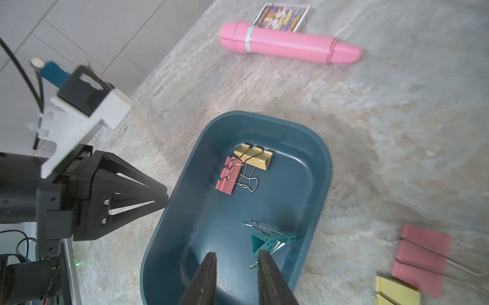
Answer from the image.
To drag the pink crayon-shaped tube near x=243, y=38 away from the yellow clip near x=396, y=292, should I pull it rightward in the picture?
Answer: No
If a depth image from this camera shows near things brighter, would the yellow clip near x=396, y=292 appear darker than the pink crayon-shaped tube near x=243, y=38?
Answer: No
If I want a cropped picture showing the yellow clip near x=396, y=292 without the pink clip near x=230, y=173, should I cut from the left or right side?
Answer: Left
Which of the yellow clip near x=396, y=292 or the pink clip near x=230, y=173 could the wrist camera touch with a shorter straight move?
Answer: The yellow clip
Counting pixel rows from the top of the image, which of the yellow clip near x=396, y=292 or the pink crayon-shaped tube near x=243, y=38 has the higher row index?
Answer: The yellow clip
